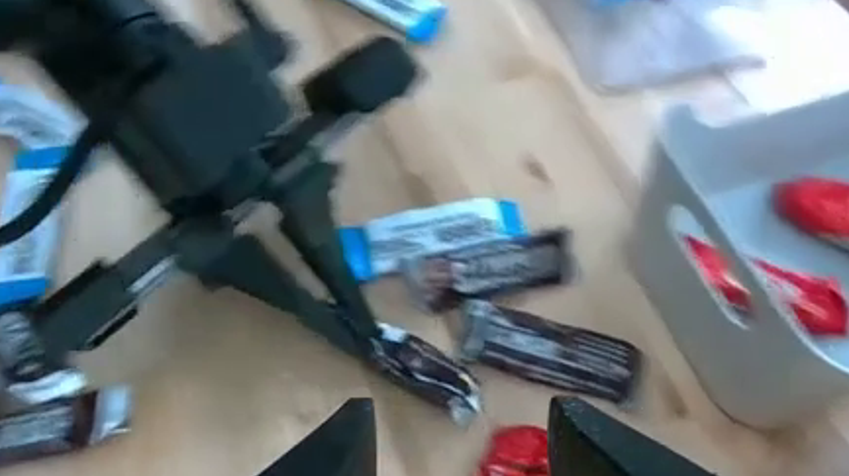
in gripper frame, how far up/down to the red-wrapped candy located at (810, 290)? down: 3.4 centimeters
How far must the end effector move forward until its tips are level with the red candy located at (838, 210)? 21.7 centimeters
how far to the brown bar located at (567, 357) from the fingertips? 19.0 centimeters
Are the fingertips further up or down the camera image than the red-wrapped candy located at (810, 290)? down
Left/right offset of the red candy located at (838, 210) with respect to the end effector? right: 19.7 centimeters
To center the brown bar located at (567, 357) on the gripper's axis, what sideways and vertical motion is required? right: 5.7 centimeters; down: 6.1 centimeters
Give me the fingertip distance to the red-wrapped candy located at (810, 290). 25.9 centimeters
